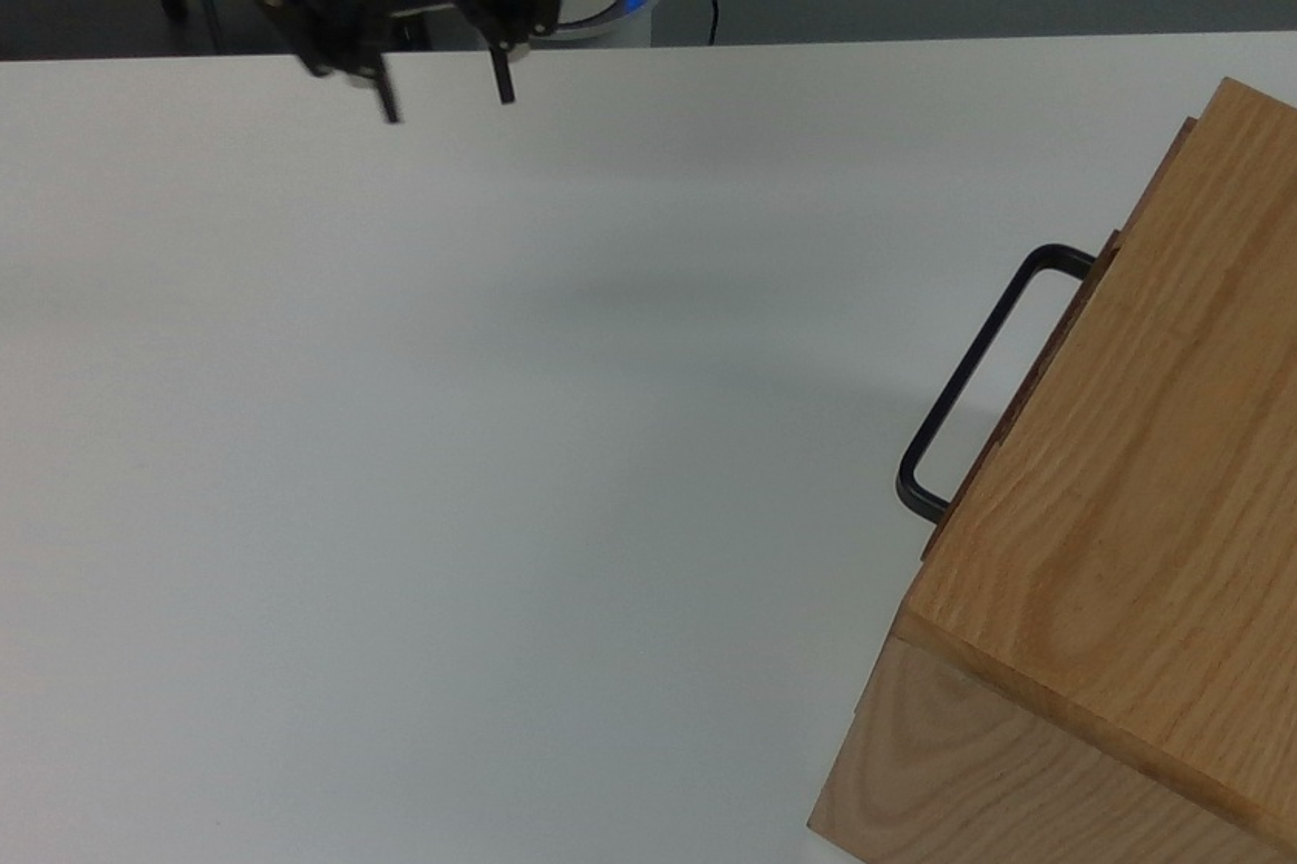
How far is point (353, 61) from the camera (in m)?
0.640
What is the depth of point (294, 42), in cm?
61.5
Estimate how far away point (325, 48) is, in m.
0.623
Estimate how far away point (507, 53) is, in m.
0.657
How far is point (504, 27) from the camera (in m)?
0.633
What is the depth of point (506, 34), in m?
0.638
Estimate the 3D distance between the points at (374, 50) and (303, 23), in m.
0.035
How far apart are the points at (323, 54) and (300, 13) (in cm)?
2.5
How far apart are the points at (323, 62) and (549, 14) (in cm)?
10.6
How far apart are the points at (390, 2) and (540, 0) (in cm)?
6.9
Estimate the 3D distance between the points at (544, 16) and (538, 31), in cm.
0.8
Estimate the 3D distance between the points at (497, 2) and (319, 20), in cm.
8.2
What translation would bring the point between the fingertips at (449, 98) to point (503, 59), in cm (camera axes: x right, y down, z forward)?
3.0, -0.9, -2.8
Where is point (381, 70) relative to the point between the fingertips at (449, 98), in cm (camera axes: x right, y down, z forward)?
-2.6, -0.1, -3.8
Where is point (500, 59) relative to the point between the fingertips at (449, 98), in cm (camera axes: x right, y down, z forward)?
3.0, -0.7, -3.4
